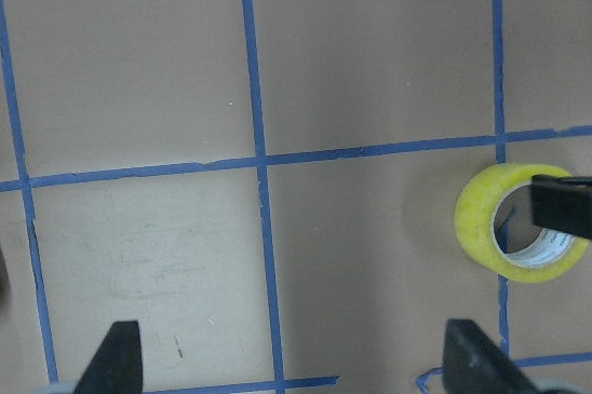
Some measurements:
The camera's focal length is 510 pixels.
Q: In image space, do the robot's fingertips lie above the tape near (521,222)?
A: no
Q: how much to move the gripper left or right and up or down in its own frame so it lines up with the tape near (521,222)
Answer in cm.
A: 25.2 cm to the right; 4.8 cm down
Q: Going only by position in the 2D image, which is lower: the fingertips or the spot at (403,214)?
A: the fingertips
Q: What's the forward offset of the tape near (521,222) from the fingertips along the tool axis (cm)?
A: about 36.0 cm
